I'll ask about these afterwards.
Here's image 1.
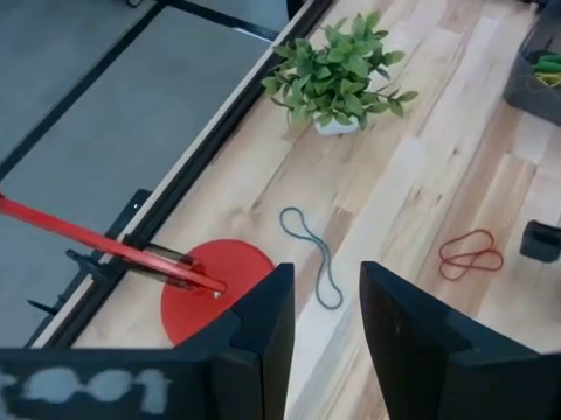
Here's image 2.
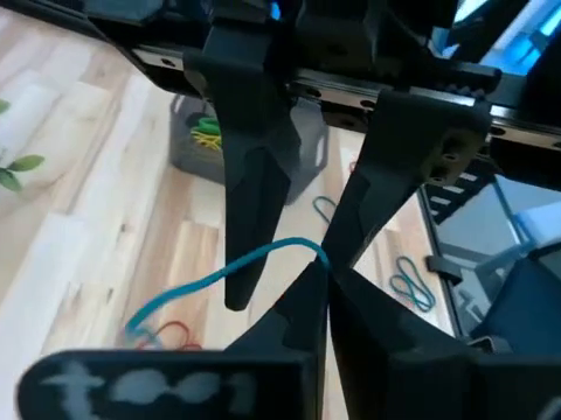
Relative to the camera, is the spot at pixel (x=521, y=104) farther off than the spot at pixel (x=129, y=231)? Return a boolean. False
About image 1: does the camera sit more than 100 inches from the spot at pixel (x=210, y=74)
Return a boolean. False
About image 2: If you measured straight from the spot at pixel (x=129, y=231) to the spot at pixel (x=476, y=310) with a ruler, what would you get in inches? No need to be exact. Approximately 41 inches
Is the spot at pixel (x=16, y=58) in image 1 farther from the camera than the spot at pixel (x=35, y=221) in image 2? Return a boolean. True
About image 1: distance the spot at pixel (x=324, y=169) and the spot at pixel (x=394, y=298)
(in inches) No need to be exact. Approximately 18 inches
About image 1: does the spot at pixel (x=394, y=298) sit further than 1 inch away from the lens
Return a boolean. True
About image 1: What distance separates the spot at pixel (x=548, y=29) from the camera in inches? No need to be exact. Approximately 22 inches
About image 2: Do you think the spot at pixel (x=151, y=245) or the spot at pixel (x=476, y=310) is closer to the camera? The spot at pixel (x=151, y=245)
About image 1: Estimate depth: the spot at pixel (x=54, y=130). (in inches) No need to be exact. Approximately 72 inches
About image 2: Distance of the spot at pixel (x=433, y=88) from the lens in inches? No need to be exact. Approximately 4 inches
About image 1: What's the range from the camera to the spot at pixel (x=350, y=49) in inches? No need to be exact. Approximately 16 inches
